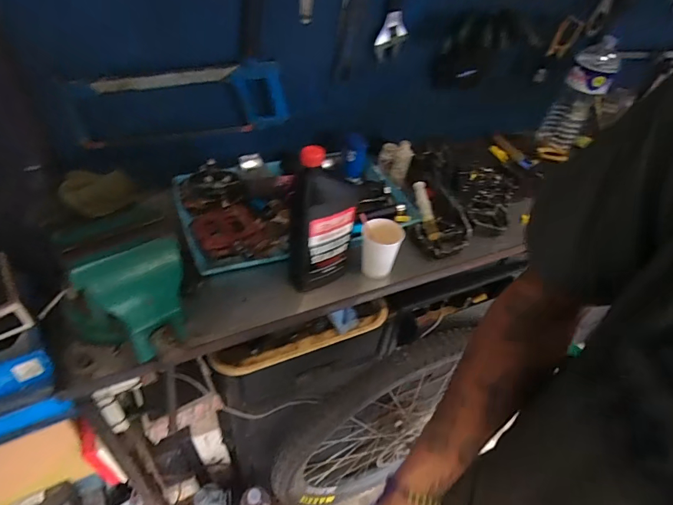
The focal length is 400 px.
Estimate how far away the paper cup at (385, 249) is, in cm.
73.3
